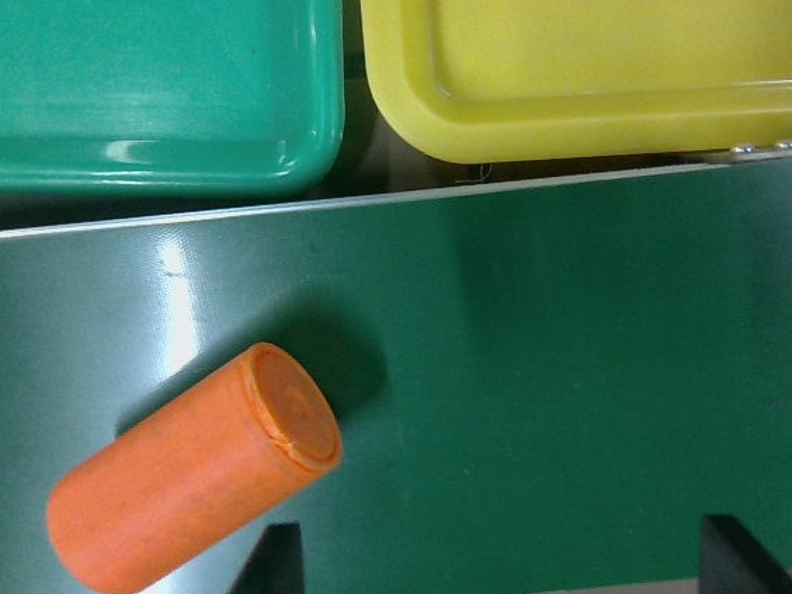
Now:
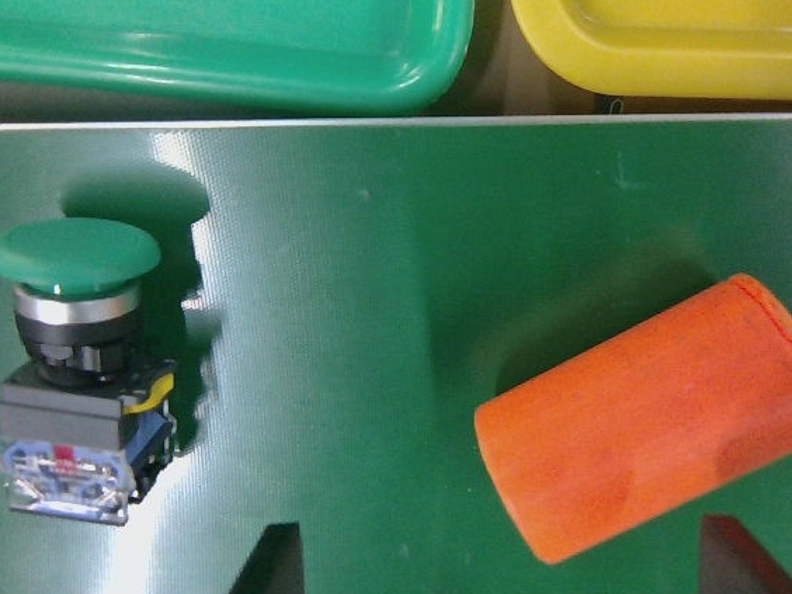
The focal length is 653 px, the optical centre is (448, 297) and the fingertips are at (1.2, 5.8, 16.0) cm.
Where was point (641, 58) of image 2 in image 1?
[487, 132]
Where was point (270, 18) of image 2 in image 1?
[179, 118]
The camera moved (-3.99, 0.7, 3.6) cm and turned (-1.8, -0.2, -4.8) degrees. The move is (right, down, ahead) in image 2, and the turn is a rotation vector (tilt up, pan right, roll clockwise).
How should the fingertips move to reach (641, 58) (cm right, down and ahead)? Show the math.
Match in image 1: (487, 132)
Lens distortion: small
Without the rotation = (487, 132) rotated by (1.8, 0.2, 4.8) degrees = (504, 114)
Disparity in x = 504 - 641 = -137 px
Pixels from centre = 504 - 448 = 56 px
Depth = (focal length * move right - pixels from centre * move ahead) / disparity = (653 * (-3.99) - 56 * 3.6) / (-137) = (-2605.47 - 201.6) / (-137) = -2807.07 / (-137) = 20.5 cm
Right of the camera = (x - centre x) * depth / focal length = (641 - 448) * 20.5 / 653 = 6.1 cm
Down from the camera = (y - centre y) * depth / focal length = (58 - 297) * 20.5 / 653 = -7.5 cm
Offset = (right, down, depth) - fingertips = (6.1, -7.5, 20.5) - (1.2, 5.8, 16.0) = (4.9, -13.3, 4.5) cm
Between the fingers? no
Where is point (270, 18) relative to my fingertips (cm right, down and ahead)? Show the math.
Match in image 1: (179, 118)
Lens distortion: small
Without the rotation = (179, 118) rotated by (1.8, 0.2, 4.8) degrees = (196, 74)
Disparity in x = 196 - 270 = -74 px
Pixels from centre = 196 - 448 = -252 px
Depth = (focal length * move right - pixels from centre * move ahead) / disparity = (653 * (-3.99) - (-252) * 3.6) / (-74) = (-2605.47 - (-907.2)) / (-74) = -1698.27 / (-74) = 22.9 cm
Right of the camera = (x - centre x) * depth / focal length = (270 - 448) * 22.9 / 653 = -6.2 cm
Down from the camera = (y - centre y) * depth / focal length = (18 - 297) * 22.9 / 653 = -9.8 cm
Offset = (right, down, depth) - fingertips = (-6.2, -9.8, 22.9) - (1.2, 5.8, 16.0) = (-7.4, -15.6, 6.9) cm
Between the fingers? no
